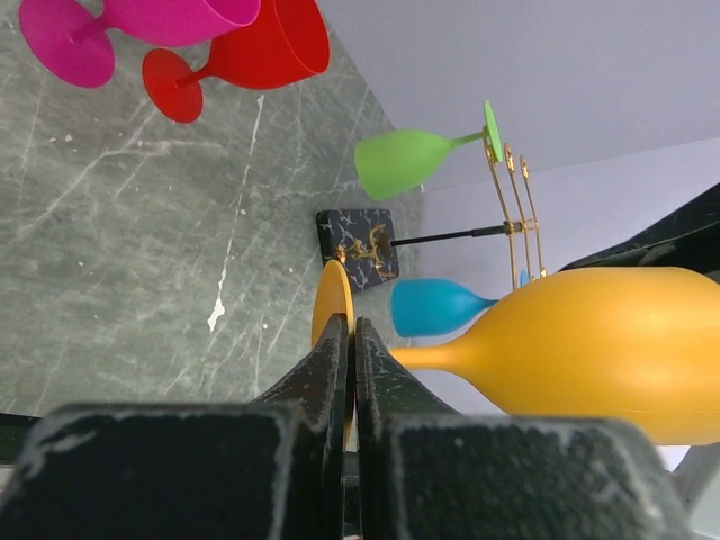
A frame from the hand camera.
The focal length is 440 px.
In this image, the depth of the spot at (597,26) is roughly 73.0cm.
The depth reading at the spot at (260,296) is 54.4cm.
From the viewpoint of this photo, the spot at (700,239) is 24.0cm away.
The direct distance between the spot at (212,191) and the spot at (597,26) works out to 69.3cm.
